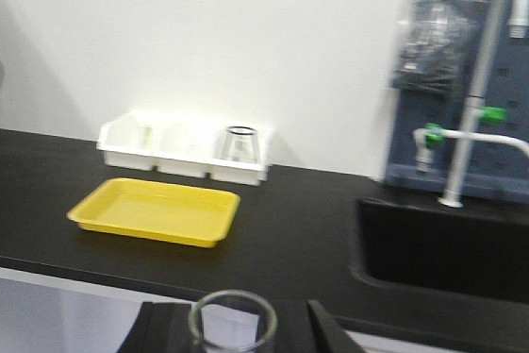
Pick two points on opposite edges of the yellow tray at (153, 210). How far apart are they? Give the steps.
Physical span ≈ 33.6 cm
Endpoints: (82, 200), (231, 221)
Span in pixels = √((231 − 82)² + (221 − 200)²) = 150 px
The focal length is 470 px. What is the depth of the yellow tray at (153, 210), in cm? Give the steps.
Depth = focal length × physical span / span in pixels = 470 × 33.6 / 150 = 105.3 cm
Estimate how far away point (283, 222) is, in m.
1.074
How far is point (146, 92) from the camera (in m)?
1.457
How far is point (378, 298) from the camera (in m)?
0.818
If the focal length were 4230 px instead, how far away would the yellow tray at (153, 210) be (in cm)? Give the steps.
Depth = focal length × physical span / span in pixels = 4230 × 33.6 / 150 = 947.5 cm
